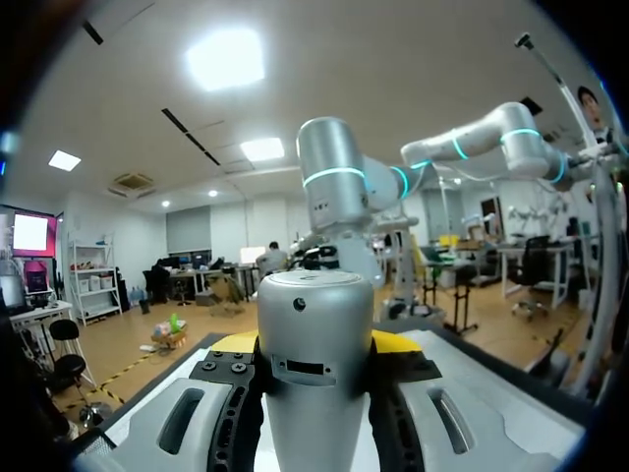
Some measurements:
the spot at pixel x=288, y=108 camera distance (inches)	81
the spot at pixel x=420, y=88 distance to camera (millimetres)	1604
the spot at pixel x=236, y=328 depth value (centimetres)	261
